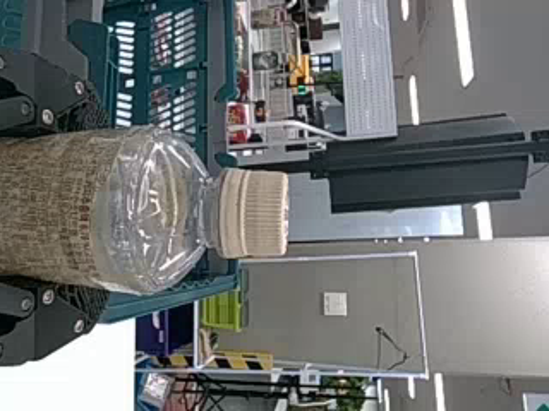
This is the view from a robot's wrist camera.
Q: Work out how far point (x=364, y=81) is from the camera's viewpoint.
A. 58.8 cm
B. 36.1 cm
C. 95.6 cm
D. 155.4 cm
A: D
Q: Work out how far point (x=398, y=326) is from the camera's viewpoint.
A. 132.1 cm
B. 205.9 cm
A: B
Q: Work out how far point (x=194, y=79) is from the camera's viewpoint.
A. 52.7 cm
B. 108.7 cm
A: A
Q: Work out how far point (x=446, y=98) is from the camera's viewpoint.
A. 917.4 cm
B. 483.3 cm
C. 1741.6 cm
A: B
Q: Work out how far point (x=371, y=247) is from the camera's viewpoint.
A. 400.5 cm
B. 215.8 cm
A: B
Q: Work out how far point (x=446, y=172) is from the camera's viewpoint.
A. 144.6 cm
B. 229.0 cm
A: A
